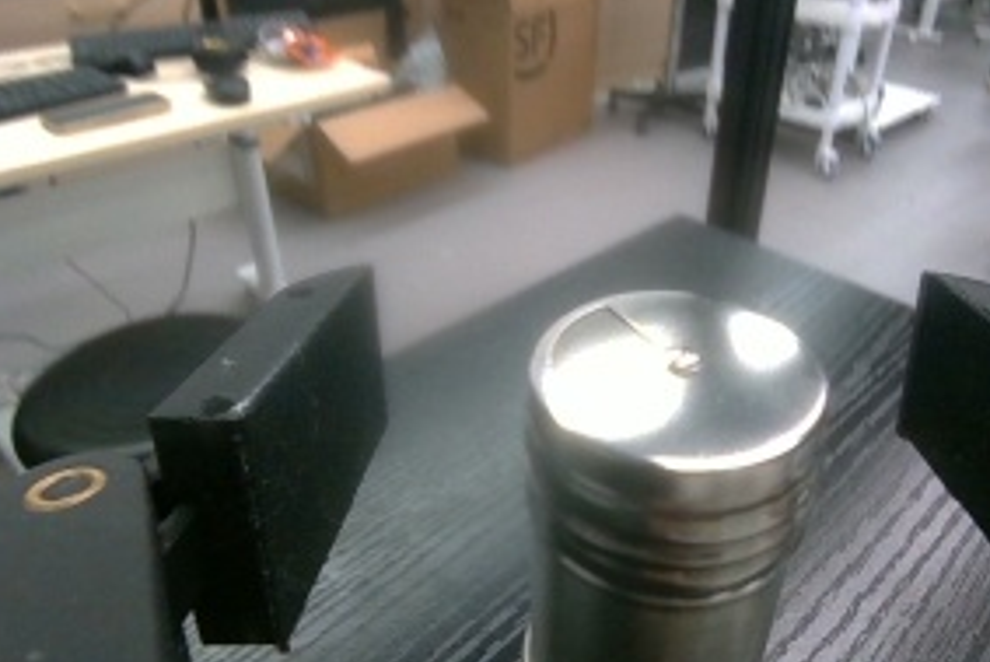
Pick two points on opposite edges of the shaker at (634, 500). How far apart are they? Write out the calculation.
Real span ≈ 3.6 cm
Endpoints: (533, 498), (806, 505)
Span in the image = sqrt((806 - 533)^2 + (505 - 498)^2) = 273 px
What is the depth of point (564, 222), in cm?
224.6
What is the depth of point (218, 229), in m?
2.115
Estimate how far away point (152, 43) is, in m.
1.361
